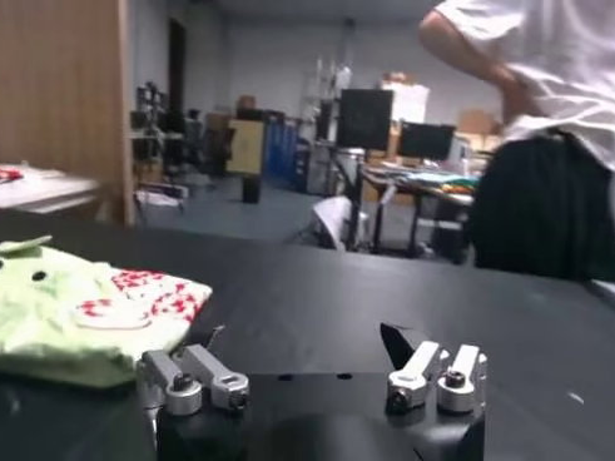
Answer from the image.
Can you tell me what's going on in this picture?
A gripper faces a black tabletop with a light green and red-patterned fabric item on it, while a person in a white top and dark bottoms stands on the far side in a cluttered workspace with monitors and desks.
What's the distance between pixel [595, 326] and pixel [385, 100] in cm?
188.0
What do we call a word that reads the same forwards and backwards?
It is called a palindrome.
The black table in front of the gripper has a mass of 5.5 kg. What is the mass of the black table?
5.5 kg
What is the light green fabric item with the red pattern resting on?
The black table
